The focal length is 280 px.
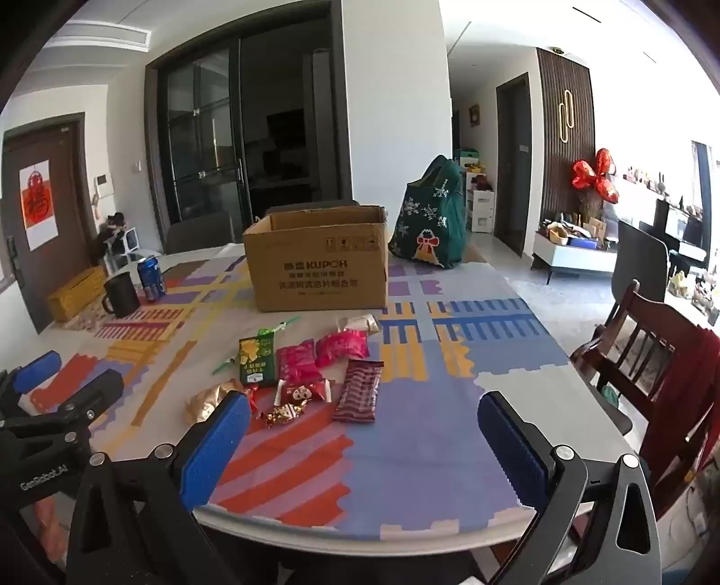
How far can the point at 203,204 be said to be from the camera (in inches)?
67.46

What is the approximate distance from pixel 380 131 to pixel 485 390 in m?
1.516

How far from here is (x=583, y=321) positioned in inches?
62.23

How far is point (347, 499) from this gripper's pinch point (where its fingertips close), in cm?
14.2

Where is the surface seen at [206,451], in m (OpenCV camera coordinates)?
(-0.048, 0.043, 0.066)

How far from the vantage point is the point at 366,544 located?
0.523 feet

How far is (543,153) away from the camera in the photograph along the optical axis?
1838 mm

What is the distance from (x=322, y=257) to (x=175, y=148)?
206.0 cm

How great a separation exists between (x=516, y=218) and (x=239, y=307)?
133.27 inches

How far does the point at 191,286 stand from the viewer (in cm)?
61.5

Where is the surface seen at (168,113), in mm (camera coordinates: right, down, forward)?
(-1473, -1481, 1285)

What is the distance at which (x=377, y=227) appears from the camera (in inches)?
15.43

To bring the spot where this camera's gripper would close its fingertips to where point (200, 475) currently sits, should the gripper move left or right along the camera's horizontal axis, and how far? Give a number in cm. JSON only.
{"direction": "left", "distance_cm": 4.9}

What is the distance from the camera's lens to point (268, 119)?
6.395ft

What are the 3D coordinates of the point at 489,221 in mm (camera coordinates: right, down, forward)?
(1719, -1209, 3391)

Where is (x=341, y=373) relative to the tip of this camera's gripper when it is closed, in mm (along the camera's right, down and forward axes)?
(-29, 43, 214)

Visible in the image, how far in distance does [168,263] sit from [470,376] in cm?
106.1

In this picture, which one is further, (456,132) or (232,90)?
(456,132)

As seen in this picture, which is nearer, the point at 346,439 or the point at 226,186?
the point at 346,439

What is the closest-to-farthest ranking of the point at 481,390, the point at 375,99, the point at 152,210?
the point at 481,390
the point at 375,99
the point at 152,210

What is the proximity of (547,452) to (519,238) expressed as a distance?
132.97 inches

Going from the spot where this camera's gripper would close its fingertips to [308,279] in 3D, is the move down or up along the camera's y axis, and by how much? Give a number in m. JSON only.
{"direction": "up", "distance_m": 0.085}

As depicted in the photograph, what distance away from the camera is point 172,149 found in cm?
146.2

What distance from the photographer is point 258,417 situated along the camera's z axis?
0.280 meters

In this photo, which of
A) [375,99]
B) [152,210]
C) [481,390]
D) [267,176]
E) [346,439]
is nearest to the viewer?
[346,439]

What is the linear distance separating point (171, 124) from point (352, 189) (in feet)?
5.087

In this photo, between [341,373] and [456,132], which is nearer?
[341,373]
